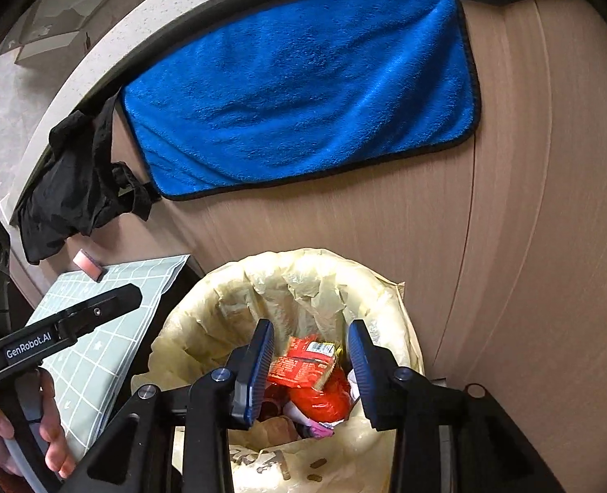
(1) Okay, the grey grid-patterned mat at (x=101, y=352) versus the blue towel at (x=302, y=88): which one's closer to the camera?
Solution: the blue towel
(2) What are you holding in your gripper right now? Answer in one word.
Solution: Nothing
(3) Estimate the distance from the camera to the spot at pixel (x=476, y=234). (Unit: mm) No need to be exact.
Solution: about 245 millimeters
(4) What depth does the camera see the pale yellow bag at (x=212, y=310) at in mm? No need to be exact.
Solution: about 254 millimeters
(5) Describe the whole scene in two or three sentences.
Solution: A bin with a pale yellow liner holds red wrappers and other rubbish, and the open jaws of a black gripper are in front of it. Behind it, a blue towel and a black cloth item hang from the edge of a counter with wood-look panels. On the left, a hand holds another black device marked GenRobot.AI near a pale surface with a grid pattern and a small pink object on it.
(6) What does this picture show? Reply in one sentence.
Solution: A gripper is positioned over a trash bin lined with a pale yellow bag, with a blue towel hanging against a wood-look panel behind it.
